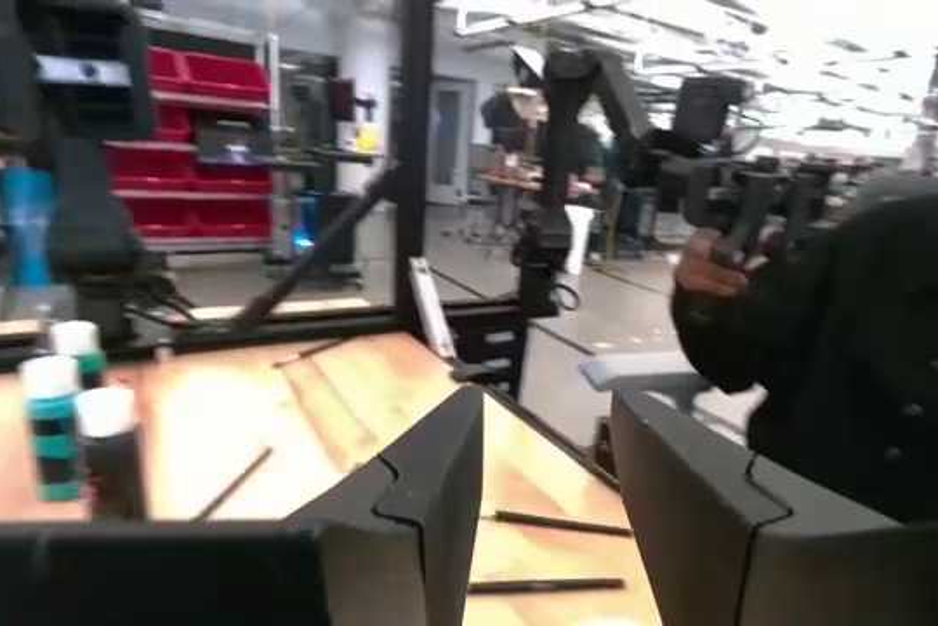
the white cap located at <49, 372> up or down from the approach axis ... Down.
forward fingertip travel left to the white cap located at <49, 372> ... 24.6 centimeters.
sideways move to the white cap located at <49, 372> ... Left by 31.8 centimeters.
